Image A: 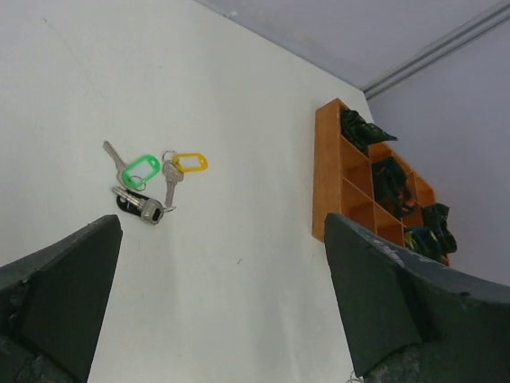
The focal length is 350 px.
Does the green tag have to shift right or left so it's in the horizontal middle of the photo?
right
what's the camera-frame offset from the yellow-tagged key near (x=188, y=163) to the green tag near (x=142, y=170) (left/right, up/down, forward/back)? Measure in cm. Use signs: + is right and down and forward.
[-4.1, 0.9, -4.4]
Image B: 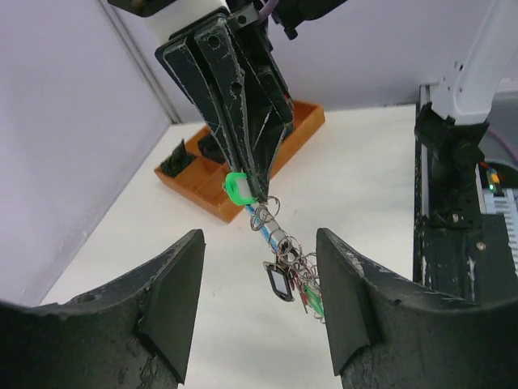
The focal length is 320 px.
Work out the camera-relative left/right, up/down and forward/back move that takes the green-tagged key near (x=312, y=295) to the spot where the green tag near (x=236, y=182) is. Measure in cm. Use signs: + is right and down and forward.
[-6.2, -9.8, -5.6]
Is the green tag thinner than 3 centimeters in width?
Yes
